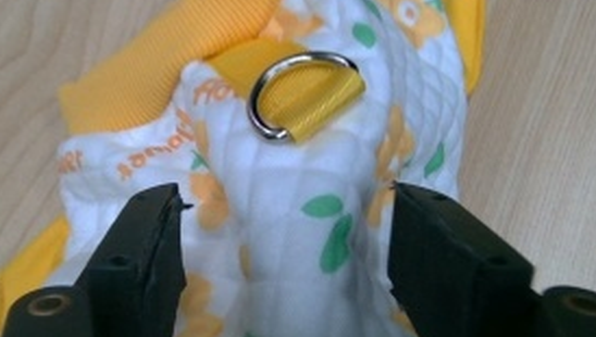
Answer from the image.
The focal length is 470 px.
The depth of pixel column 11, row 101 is 16.9 cm.
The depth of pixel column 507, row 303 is 7.2 cm.
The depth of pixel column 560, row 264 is 18.3 cm.
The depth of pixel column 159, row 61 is 13.7 cm.
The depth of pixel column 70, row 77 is 17.4 cm.
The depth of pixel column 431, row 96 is 13.9 cm.
